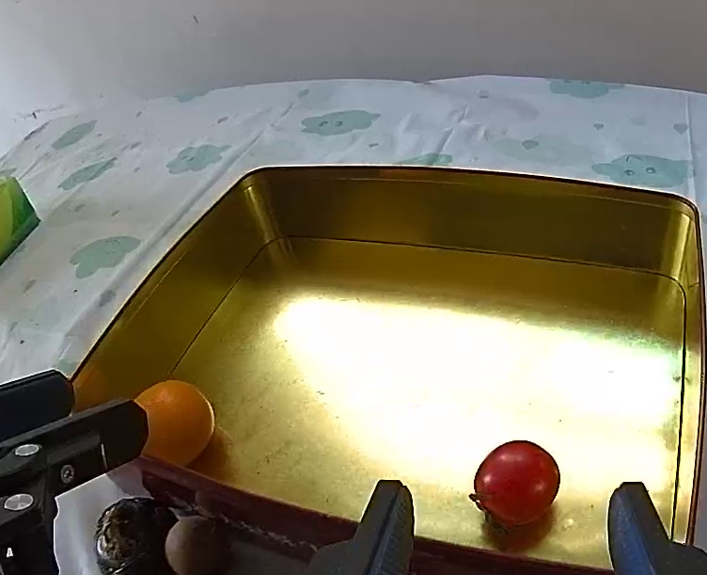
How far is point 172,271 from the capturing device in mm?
279

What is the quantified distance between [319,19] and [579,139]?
405mm

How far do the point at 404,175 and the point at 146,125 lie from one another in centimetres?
41.6

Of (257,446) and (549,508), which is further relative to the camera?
(257,446)

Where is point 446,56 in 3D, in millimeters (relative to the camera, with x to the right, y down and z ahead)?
(90, -258, 606)

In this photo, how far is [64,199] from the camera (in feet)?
1.676

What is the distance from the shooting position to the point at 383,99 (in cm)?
47.9

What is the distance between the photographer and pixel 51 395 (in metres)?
0.187

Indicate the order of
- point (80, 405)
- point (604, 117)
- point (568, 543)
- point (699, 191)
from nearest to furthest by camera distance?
point (568, 543) → point (80, 405) → point (699, 191) → point (604, 117)

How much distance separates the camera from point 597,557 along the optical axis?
165 millimetres

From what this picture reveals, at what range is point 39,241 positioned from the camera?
460 mm

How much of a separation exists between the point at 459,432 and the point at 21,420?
167mm

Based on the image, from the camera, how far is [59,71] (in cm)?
90.6

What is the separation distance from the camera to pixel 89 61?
860 mm

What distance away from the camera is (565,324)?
0.247 meters

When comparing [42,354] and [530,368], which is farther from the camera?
[42,354]

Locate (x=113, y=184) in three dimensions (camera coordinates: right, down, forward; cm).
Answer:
(-22.5, -9.6, 49.7)

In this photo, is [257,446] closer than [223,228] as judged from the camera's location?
Yes

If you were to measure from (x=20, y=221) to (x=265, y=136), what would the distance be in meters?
0.239

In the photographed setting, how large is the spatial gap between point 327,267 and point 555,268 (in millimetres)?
121

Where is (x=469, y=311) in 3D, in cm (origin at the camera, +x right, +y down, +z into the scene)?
(5.4, 1.1, 26.7)

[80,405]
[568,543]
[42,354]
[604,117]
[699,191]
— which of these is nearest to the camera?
[568,543]

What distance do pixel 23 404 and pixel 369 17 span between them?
1.875ft
